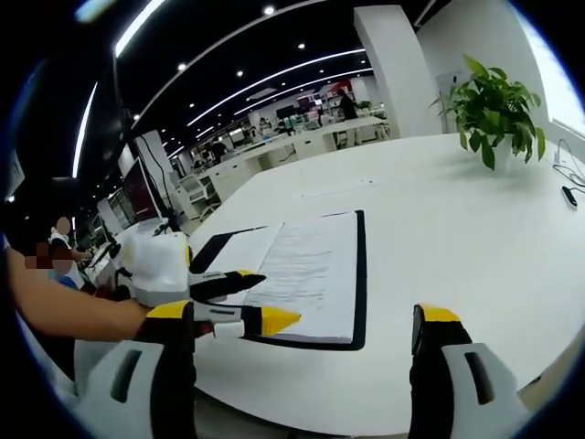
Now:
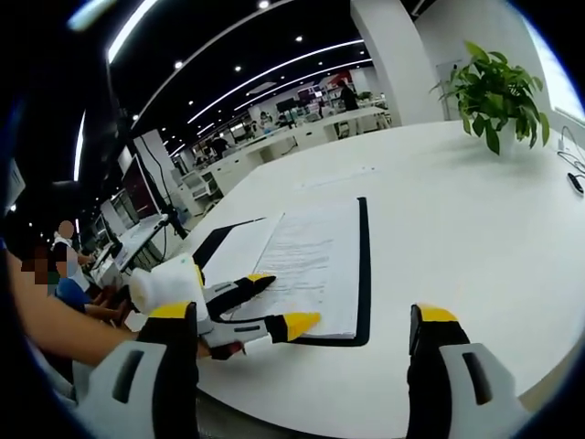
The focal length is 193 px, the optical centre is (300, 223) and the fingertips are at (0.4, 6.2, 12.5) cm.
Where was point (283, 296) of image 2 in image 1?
[283, 303]
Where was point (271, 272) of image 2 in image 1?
[271, 277]
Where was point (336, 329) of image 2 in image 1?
[333, 333]
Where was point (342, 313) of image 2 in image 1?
[339, 319]
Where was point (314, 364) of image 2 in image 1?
[314, 366]
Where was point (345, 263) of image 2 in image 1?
[343, 273]
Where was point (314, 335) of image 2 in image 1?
[314, 339]
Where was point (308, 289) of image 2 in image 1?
[307, 297]
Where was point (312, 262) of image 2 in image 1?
[312, 271]
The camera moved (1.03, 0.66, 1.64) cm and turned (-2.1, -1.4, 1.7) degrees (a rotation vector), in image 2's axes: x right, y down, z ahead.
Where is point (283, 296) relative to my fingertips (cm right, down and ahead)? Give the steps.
Match in image 1: (283, 303)
Lens distortion: small
Without the rotation = (283, 303) rotated by (2.1, 1.4, -1.7) degrees = (290, 295)
Parallax in x = 290 - 283 = 7 px, too small to triangulate
Depth ≈ 26.1 cm
Right of the camera ≈ -2.3 cm
Down from the camera ≈ 10.4 cm
From the fingertips = (right, down, depth) - fingertips = (-2.3, 10.4, 26.1) - (0.4, 6.2, 12.5) = (-2.7, 4.2, 13.6) cm
Between the fingers? no
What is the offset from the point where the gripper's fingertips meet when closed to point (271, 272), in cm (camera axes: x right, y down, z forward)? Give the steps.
Match in image 1: (271, 277)
Lens distortion: small
Without the rotation = (271, 277) rotated by (2.1, 1.4, -1.7) degrees = (278, 270)
Parallax in x = 278 - 271 = 7 px, too small to triangulate
Depth ≈ 31.6 cm
Right of the camera = (x - centre x) × depth / focal length = (271 - 300) × 31.6 / 193 = -4.7 cm
Down from the camera = (y - centre y) × depth / focal length = (272 - 223) × 31.6 / 193 = 8.0 cm
From the fingertips = (right, down, depth) - fingertips = (-4.7, 8.0, 31.6) - (0.4, 6.2, 12.5) = (-5.1, 1.8, 19.1) cm
Between the fingers? no
